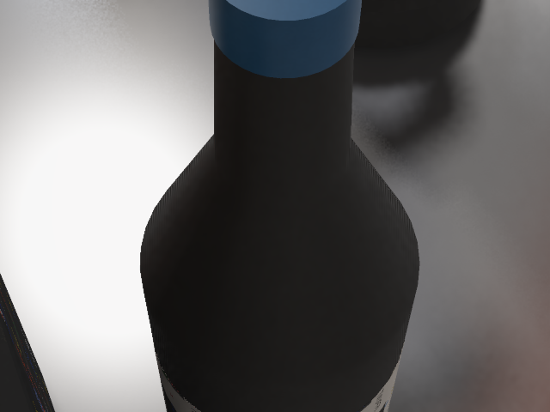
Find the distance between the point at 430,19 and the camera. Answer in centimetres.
That's 57.7cm.
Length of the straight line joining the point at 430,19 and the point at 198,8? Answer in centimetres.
Around 12.0cm, point to point.
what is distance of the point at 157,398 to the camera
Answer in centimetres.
About 49.3cm.
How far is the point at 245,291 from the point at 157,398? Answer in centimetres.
I get 22.5cm.
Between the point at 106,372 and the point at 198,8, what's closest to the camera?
The point at 106,372, it seems.
